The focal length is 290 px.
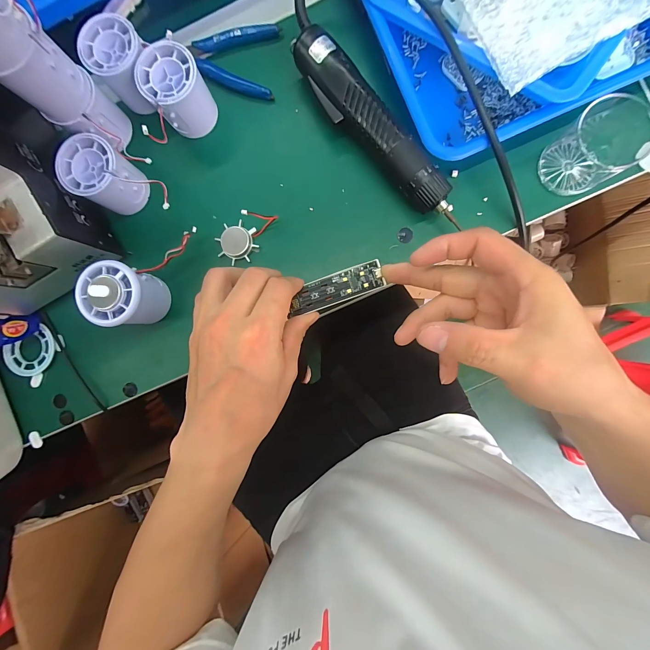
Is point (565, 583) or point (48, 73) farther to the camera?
point (48, 73)

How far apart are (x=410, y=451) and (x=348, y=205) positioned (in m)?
0.296

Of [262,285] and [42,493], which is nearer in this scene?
[262,285]

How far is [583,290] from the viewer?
0.907 meters

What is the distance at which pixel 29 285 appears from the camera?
27.1cm

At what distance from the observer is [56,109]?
0.816 ft

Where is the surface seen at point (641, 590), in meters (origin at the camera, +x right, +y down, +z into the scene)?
(0.178, 0.149, 0.164)

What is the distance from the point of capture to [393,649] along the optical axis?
0.171 meters

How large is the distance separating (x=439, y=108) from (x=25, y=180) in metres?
0.373

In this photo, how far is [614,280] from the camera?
0.804 metres

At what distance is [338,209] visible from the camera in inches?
11.83

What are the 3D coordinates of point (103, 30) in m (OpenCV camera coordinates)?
(-0.201, -0.268, 0.265)

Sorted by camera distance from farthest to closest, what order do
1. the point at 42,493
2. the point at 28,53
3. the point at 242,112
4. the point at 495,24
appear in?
the point at 42,493, the point at 242,112, the point at 495,24, the point at 28,53

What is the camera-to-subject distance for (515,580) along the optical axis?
0.570ft

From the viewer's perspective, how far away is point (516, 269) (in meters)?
0.181

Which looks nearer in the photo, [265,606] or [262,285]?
[262,285]

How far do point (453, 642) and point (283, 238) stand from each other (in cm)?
32.4

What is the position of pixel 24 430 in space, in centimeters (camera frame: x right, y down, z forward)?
(-31.9, 11.2, 30.9)

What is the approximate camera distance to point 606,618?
14.8 cm

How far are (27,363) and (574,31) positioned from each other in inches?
23.39

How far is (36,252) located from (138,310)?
0.278 ft

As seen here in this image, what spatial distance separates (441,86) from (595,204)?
0.874 m

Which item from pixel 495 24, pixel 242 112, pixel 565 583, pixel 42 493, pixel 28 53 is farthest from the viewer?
pixel 42 493
